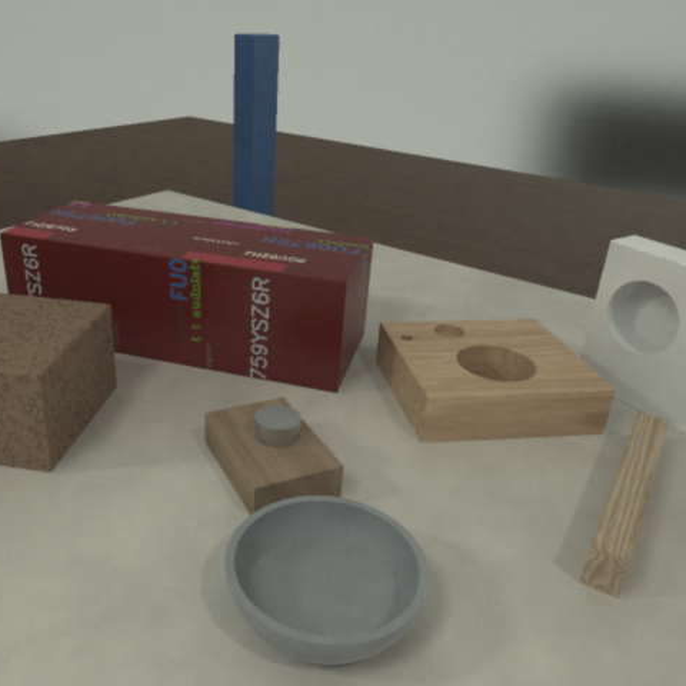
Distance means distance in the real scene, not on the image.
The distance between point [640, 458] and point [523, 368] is 9.0 centimetres.
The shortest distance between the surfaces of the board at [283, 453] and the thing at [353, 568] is 1.4 centimetres.
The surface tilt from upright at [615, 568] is 0 deg.
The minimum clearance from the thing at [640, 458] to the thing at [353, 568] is 6.8 centimetres.
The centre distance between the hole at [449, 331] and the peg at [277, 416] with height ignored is 15.0 centimetres.
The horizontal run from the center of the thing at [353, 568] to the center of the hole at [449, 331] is 21.0 centimetres.
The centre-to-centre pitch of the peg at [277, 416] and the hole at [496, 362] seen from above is 14.0 centimetres.
